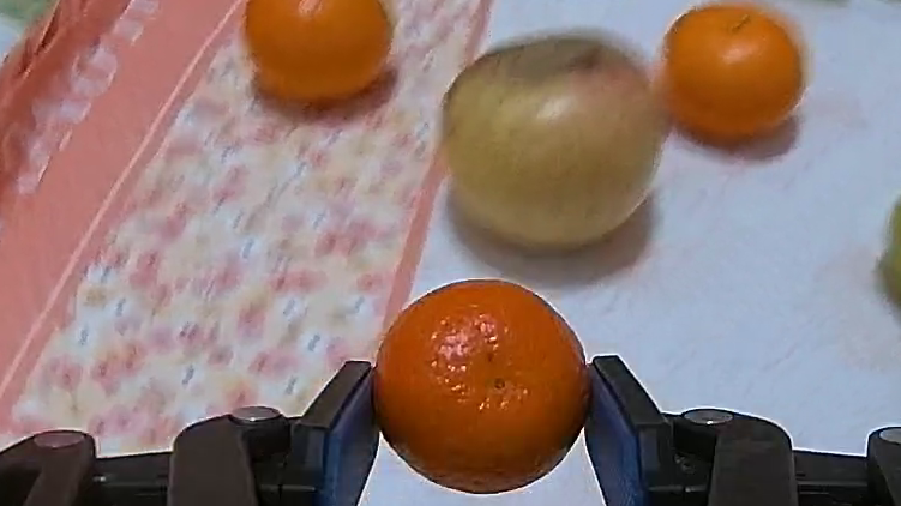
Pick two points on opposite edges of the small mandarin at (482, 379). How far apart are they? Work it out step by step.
Physical span ≈ 3.5 cm
Edges: (482, 279), (482, 493)
Span in the image = 493 − 279 = 214 px
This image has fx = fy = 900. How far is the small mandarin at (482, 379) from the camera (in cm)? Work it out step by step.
Depth = focal length × physical span ÷ span in the image = 900 × 3.5 ÷ 214 = 14.7 cm
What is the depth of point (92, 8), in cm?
37.0
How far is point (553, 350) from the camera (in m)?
0.141
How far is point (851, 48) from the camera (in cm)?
39.8
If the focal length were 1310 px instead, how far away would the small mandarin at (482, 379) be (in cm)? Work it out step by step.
Depth = focal length × physical span ÷ span in the image = 1310 × 3.5 ÷ 214 = 21.4 cm
